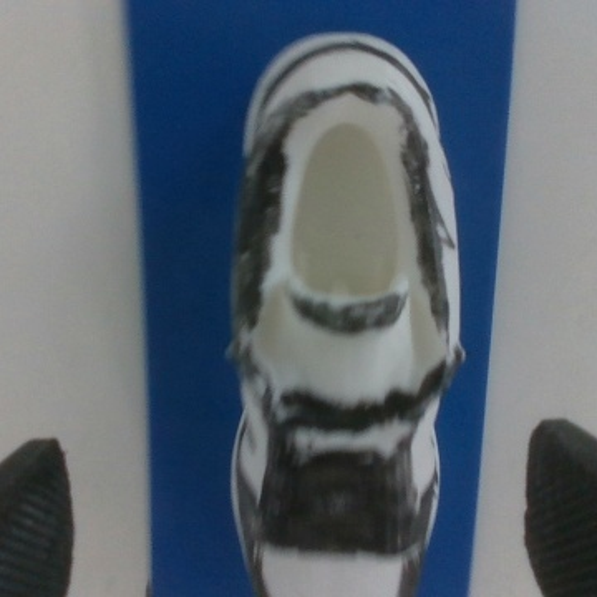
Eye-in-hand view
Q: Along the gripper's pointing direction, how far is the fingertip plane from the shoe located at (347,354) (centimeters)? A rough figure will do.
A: Approximately 3 cm.
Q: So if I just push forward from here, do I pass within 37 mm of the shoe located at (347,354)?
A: Yep.
